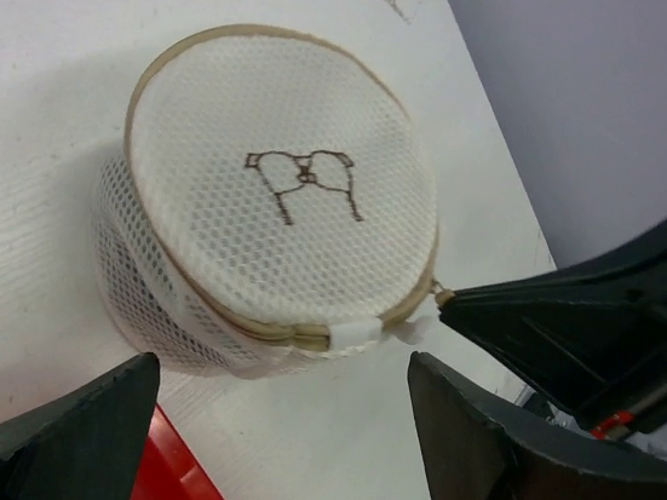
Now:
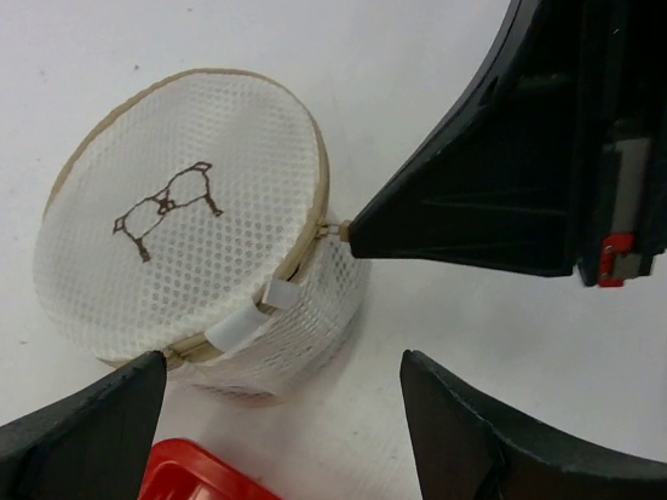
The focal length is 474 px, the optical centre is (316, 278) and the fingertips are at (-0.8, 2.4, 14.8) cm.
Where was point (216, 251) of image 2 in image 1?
[352, 254]
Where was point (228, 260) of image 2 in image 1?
[361, 266]
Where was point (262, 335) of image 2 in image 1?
[358, 351]
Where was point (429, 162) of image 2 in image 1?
[558, 303]
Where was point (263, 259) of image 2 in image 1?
[390, 286]
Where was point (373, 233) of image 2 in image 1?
[472, 315]
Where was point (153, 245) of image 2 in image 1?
[292, 210]
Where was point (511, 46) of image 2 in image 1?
[665, 281]
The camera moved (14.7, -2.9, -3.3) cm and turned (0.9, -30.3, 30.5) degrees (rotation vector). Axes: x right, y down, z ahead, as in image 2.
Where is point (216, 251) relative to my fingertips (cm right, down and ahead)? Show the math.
Match in image 1: (352, 254)
Lens distortion: small
With the camera's turn undone = (352, 254) rotated by (-0.9, 30.3, -30.5) degrees = (608, 164)
Parallax in x = 608 - 216 = 392 px
Pixels from centre = 608 - 316 = 292 px
Depth = (focal length * move right - pixels from centre * move ahead) / parallax = (474 * 14.7 - 292 * (-3.3)) / 392 = (6967.8 - (-963.6)) / 392 = 7931.4 / 392 = 20.2 cm
Right of the camera = (x - centre x) * depth / focal length = (216 - 316) * 20.2 / 474 = -4.3 cm
Down from the camera = (y - centre y) * depth / focal length = (251 - 278) * 20.2 / 474 = -1.2 cm
Offset = (right, down, depth) - fingertips = (-4.3, -1.2, 20.2) - (-0.8, 2.4, 14.8) = (-3.5, -3.6, 5.4) cm
Between the fingers? no
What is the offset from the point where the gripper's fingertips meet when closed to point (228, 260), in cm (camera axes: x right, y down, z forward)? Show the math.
Match in image 1: (361, 266)
Lens distortion: small
With the camera's turn undone = (361, 266) rotated by (-0.9, 30.3, -30.5) degrees = (627, 170)
Parallax in x = 627 - 228 = 399 px
Pixels from centre = 627 - 316 = 311 px
Depth = (focal length * move right - pixels from centre * move ahead) / parallax = (474 * 14.7 - 311 * (-3.3)) / 399 = (6967.8 - (-1026.3)) / 399 = 7994.1 / 399 = 20.0 cm
Right of the camera = (x - centre x) * depth / focal length = (228 - 316) * 20.0 / 474 = -3.7 cm
Down from the camera = (y - centre y) * depth / focal length = (260 - 278) * 20.0 / 474 = -0.8 cm
Offset = (right, down, depth) - fingertips = (-3.7, -0.8, 20.0) - (-0.8, 2.4, 14.8) = (-2.9, -3.2, 5.2) cm
Between the fingers? no
